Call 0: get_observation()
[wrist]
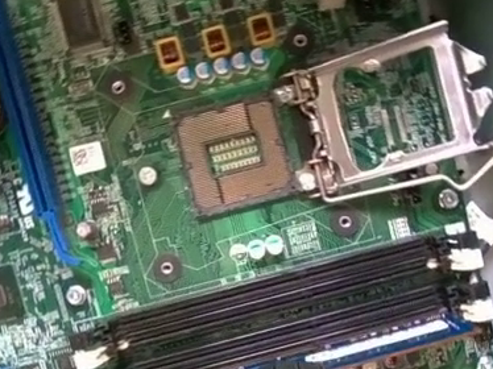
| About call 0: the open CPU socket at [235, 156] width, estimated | 4.0 centimeters |
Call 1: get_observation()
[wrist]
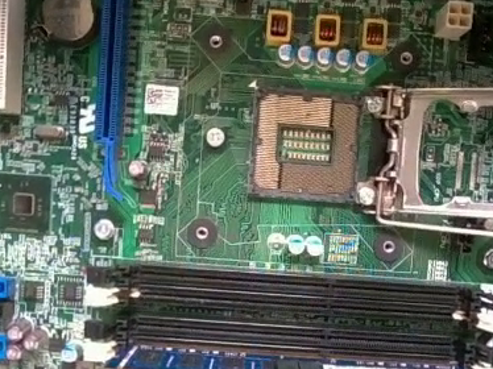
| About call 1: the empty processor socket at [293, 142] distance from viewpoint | 20.5 centimeters |
